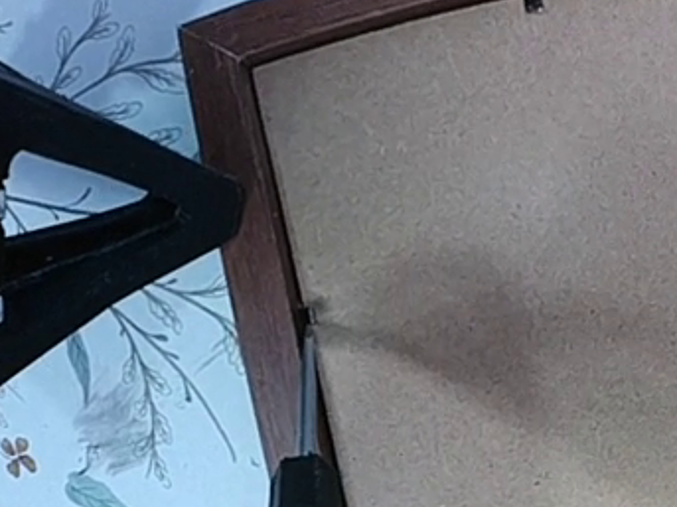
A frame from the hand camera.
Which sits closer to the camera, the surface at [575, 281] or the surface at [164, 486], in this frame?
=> surface at [575, 281]
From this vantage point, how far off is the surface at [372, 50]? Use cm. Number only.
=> 16.4
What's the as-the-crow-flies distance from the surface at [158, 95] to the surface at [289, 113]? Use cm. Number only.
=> 4.3
